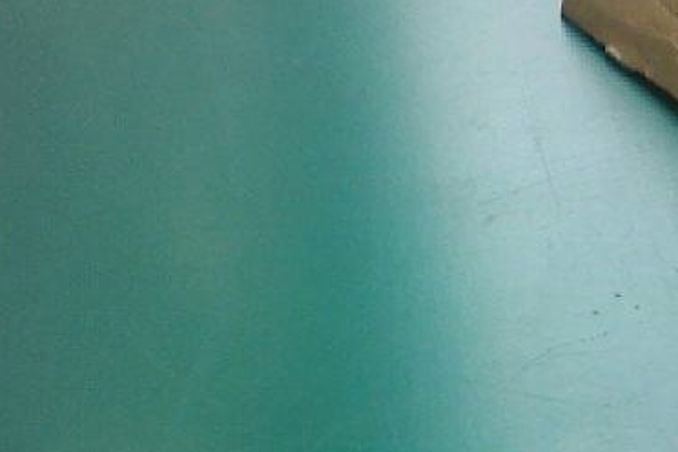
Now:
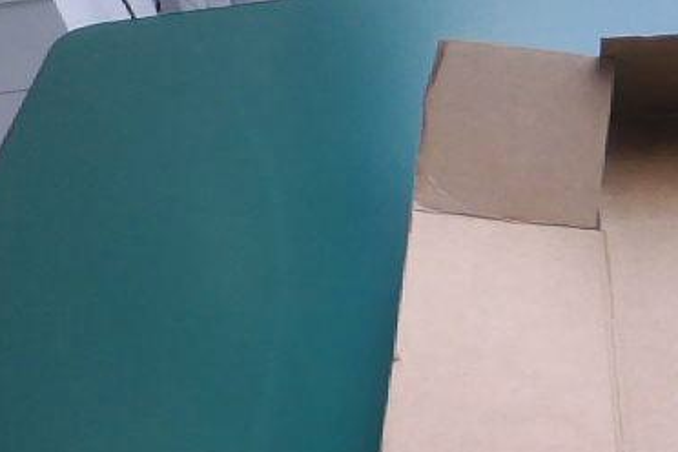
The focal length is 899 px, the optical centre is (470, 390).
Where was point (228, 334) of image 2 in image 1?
[176, 256]
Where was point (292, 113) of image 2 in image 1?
[249, 43]
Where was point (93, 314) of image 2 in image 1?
[31, 239]
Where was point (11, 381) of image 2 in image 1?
out of view
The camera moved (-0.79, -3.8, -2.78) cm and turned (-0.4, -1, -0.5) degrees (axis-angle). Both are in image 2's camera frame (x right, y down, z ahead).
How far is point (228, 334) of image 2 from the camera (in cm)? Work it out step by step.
Match in image 1: (176, 256)
Lens distortion: small
Corrected for the turn = (176, 256) rotated by (0.4, 1, 0.5) degrees = (194, 248)
Parallax in y = 248 − 334 = -86 px
Pixels from centre = 248 − 390 = -142 px
Depth = (focal length × move down − pixels from centre × move ahead) / parallax = (899 × (-3.8) − (-142) × (-2.78)) / (-86) = (-3416.2 − 394.76) / (-86) = -3810.96 / (-86) = 44.3 cm
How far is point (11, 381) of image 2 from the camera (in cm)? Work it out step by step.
Match in image 1: out of view, so can't triangulate
Depth by eye ≈ 44.4 cm
